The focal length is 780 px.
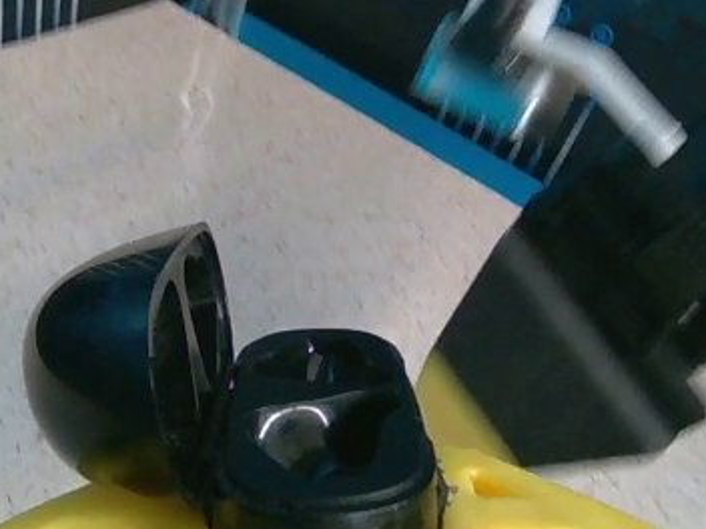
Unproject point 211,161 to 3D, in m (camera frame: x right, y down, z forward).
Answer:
(-0.101, -0.074, 0.549)

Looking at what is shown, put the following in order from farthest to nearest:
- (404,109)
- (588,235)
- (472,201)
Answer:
(404,109) → (472,201) → (588,235)

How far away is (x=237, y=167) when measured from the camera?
554 mm

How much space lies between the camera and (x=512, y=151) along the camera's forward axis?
2.237ft

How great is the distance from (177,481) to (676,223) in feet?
0.465

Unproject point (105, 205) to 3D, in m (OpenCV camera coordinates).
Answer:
(-0.156, -0.037, 0.482)

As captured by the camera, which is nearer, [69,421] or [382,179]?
[69,421]

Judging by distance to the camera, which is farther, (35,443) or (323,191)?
(323,191)

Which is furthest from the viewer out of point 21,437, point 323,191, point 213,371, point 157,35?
point 157,35

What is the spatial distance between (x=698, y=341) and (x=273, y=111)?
48.3cm

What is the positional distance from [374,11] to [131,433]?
2.218ft

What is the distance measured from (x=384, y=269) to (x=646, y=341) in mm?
342

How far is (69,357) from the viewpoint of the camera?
65mm

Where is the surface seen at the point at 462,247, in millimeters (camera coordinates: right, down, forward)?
(77, -13, 563)

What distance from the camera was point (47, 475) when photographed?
0.345 metres

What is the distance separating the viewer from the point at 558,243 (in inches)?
7.36

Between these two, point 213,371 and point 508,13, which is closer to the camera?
point 213,371

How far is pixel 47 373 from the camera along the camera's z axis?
6.6 cm

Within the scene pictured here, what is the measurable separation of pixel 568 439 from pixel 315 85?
56.1 cm

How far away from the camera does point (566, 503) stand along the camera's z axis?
0.249 feet

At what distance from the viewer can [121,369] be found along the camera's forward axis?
0.207ft

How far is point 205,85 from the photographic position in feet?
2.041

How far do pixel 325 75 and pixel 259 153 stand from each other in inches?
6.94
